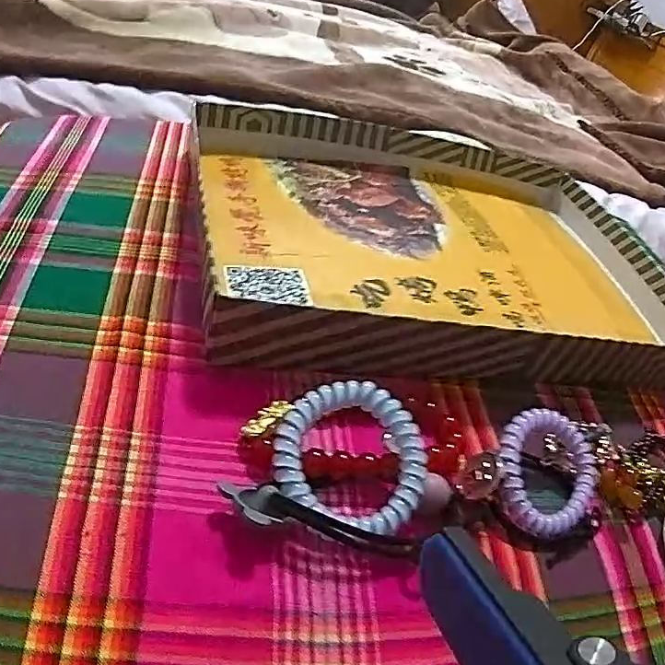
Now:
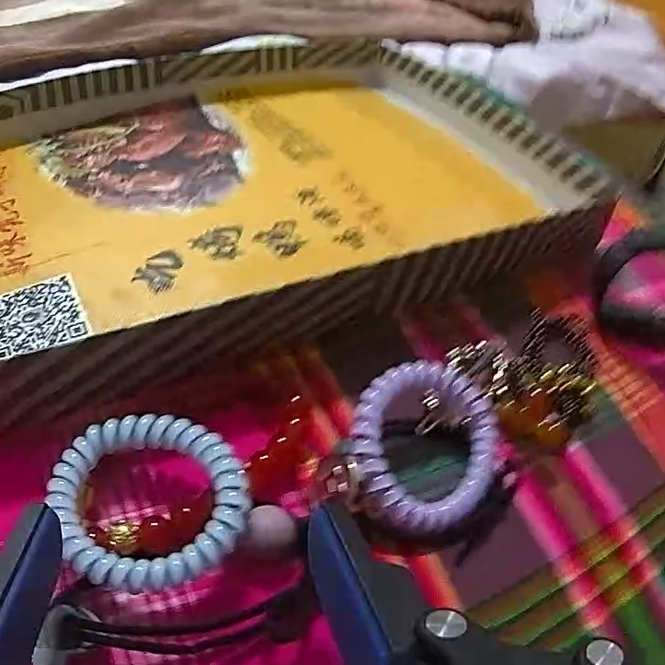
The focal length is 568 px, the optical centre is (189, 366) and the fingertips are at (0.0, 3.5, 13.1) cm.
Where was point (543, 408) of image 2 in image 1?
[632, 487]
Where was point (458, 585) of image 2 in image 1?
[545, 581]
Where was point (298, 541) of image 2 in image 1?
[446, 506]
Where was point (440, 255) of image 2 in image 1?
[580, 348]
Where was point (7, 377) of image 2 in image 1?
[264, 320]
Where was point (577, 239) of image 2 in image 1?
out of view
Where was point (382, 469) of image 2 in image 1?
[518, 474]
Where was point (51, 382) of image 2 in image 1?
[299, 336]
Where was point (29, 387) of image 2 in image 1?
[283, 333]
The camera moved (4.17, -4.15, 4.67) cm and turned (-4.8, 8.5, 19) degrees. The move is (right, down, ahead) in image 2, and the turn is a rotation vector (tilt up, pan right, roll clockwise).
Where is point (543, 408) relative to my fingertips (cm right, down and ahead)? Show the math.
Same point in image 1: (632, 487)
Lens distortion: too large to triangulate
Estimated depth ≈ 16.7 cm
Right of the camera ≈ 12.2 cm
Down from the camera ≈ 1.4 cm
From the fingertips = (right, down, depth) - fingertips = (12.2, 1.4, 16.7) - (0.0, 3.5, 13.1) = (12.2, -2.1, 3.6) cm
If I closed now, would that point be between the fingertips? no
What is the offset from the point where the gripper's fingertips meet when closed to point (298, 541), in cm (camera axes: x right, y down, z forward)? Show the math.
Same point in image 1: (446, 506)
Lens distortion: large, but it mostly cancels out here
Corrected for the turn = (446, 506) rotated by (4.8, -8.5, -19) degrees = (371, 379)
Parallax in y = 379 - 541 = -162 px
Pixels from centre = 379 - 366 = 13 px
Depth = (focal length * move down - pixels from centre * move ahead) / parallax = (568 * (-4.15) - 13 * 4.67) / (-162) = (-2357.2 - 60.71) / (-162) = -2417.91 / (-162) = 14.9 cm
Right of the camera ≈ 3.0 cm
Down from the camera ≈ 4.8 cm
From the fingertips = (right, down, depth) - fingertips = (3.0, 4.8, 14.9) - (0.0, 3.5, 13.1) = (3.0, 1.3, 1.8) cm
If I closed now, would that point be between the fingertips? maybe
